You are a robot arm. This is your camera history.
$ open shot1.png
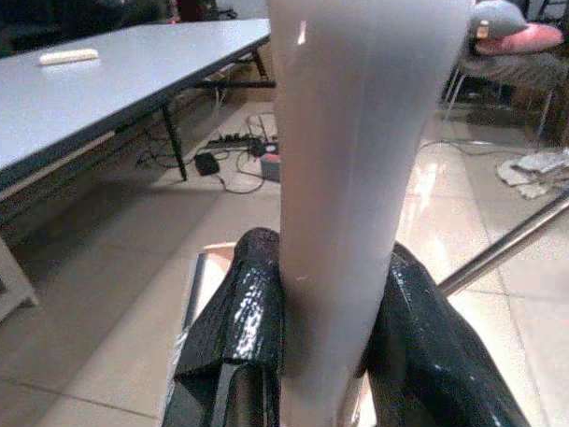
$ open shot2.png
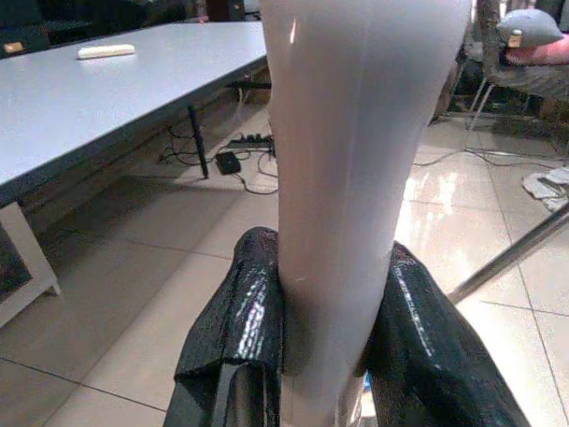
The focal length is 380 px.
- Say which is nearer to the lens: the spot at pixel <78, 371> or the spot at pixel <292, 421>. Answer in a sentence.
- The nearer one is the spot at pixel <292, 421>.
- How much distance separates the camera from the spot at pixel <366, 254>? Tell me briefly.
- Close to 6 cm.
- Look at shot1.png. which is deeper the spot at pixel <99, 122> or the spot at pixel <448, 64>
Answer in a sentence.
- The spot at pixel <99, 122> is further away.
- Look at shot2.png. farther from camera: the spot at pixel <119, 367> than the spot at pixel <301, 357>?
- Yes
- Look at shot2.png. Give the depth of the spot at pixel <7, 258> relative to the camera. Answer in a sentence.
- I'd say 103 cm.
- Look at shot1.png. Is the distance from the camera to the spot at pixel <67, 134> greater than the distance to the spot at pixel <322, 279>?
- Yes
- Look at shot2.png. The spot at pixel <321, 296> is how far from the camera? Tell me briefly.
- 6 cm or so.
